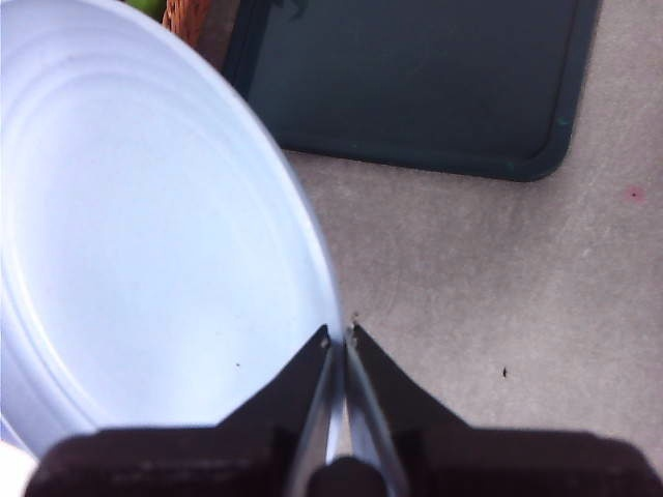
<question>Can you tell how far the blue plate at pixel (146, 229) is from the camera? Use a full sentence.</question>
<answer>In this image, the depth of the blue plate at pixel (146, 229) is roughly 17.3 centimetres.</answer>
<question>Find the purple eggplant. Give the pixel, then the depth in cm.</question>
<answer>The camera can't see the purple eggplant from here.</answer>
